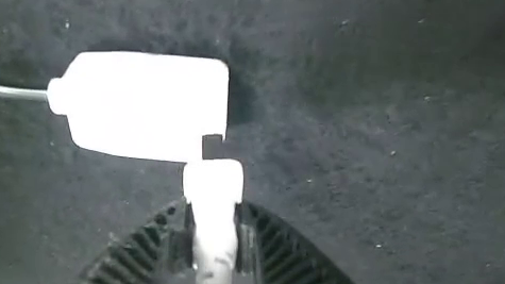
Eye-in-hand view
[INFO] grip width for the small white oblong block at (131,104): 0.033 metres.
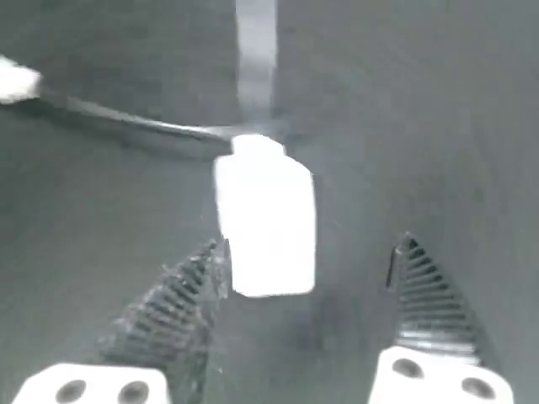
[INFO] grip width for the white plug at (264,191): 0.040 metres.
